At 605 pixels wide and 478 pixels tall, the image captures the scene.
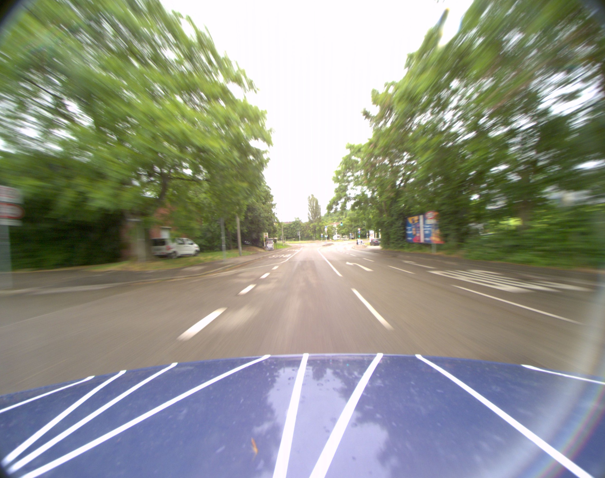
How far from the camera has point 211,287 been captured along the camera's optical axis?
8.42 metres

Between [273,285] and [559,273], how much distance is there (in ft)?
33.1

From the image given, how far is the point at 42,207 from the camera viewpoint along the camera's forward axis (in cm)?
1170

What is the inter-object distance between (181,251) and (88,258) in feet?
19.3

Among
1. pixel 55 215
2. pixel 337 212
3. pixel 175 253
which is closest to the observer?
pixel 55 215

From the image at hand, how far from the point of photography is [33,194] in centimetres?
973

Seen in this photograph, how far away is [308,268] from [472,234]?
11.6 meters

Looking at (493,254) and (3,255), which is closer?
(493,254)

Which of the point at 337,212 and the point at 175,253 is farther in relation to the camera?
the point at 337,212

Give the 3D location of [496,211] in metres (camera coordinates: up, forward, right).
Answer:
(1.49, 11.75, 10.59)

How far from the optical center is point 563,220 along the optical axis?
297 inches

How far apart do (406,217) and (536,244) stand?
15404 millimetres

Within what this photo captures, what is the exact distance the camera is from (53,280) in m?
9.94

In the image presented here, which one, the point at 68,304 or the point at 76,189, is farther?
the point at 76,189

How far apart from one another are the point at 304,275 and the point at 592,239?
1088cm

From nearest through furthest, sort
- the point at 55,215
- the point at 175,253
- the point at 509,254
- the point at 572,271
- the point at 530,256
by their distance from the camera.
the point at 572,271
the point at 530,256
the point at 509,254
the point at 55,215
the point at 175,253

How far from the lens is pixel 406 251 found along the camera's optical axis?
69.4ft

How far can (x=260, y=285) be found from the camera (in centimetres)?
849

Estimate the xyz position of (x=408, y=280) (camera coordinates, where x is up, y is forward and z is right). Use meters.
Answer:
(-1.66, 8.52, 4.19)

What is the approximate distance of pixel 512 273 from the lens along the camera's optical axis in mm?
8371

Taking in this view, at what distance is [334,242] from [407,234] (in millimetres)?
52586

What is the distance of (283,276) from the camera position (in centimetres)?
1045

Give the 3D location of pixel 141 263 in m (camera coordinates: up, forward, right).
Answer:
(-1.43, 12.62, -9.12)
